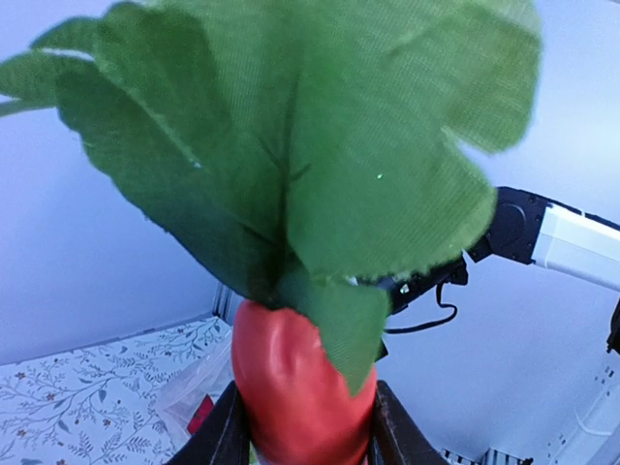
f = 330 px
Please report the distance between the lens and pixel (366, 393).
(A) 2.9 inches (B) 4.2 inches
(A) 2.9 inches
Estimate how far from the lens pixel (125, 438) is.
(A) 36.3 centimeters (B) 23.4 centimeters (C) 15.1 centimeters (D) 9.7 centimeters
(A) 36.3 centimeters
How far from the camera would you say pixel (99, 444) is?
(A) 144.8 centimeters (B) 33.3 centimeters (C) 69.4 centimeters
(B) 33.3 centimeters
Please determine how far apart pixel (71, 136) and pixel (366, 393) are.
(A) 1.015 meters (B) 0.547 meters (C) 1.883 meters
(B) 0.547 meters
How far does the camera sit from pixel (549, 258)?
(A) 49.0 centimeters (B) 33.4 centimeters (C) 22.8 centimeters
(C) 22.8 centimeters
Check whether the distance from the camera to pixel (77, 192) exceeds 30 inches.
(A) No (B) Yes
(A) No
